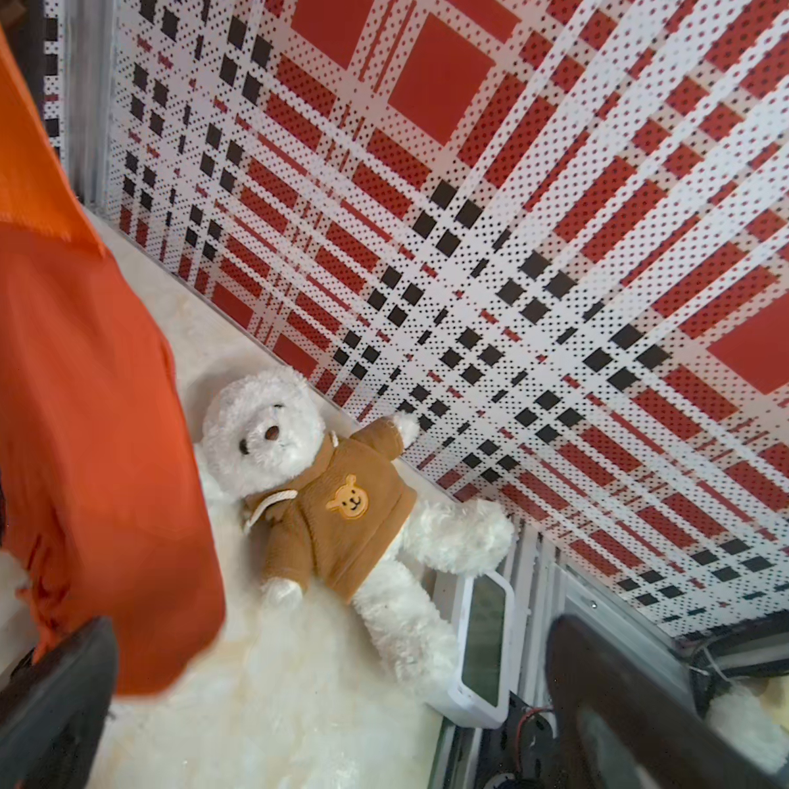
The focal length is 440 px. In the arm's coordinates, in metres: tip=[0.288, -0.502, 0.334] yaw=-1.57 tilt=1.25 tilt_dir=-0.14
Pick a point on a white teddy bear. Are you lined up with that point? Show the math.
White teddy bear: pixel (334, 500)
Spot straight below the gripper: (152, 775)
Error right in the image ≈ 0.103 m
Error up in the image ≈ 0.179 m
Image right, in the arm's axes = (cos(yaw), sin(yaw)) = (cos(-1.57), sin(-1.57)) = (0.001, -1.000)
Image up, in the arm's axes = (-sin(yaw), cos(yaw)) = (1.000, 0.001)
Move = error right × image right + error up × image up = 0.103 × (0.001, -1.000) + 0.179 × (1.000, 0.001) = (0.179, -0.103) m
Goal = tip + move = (0.288, -0.502) + (0.179, -0.103) = (0.467, -0.605) m
Distance to move = √(0.179² + (-0.103)²) = 0.207 m
Lined up (within 0.02 m)? 0.207 ≥ 0.02, so no
